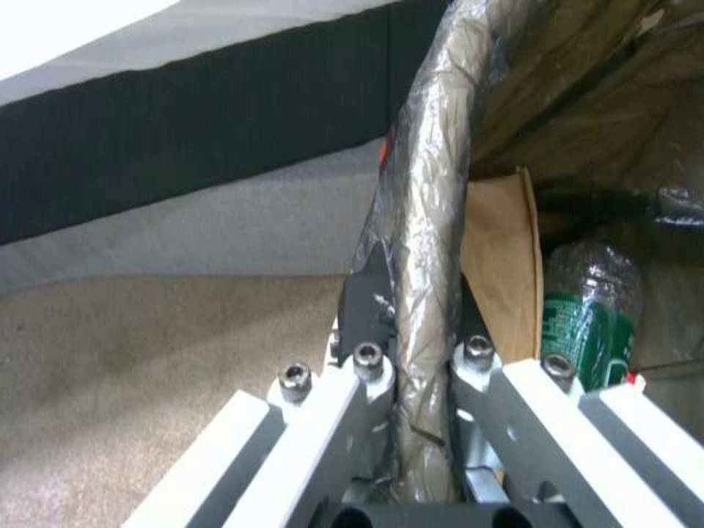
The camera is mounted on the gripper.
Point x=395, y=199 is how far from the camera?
5.0 in.
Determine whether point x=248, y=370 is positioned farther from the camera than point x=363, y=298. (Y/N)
Y.
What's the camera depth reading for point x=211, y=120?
12.6 in.
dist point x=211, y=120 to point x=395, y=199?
9.9 in.
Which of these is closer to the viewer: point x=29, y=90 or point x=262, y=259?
Point x=29, y=90.
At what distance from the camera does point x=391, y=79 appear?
13.7 in.
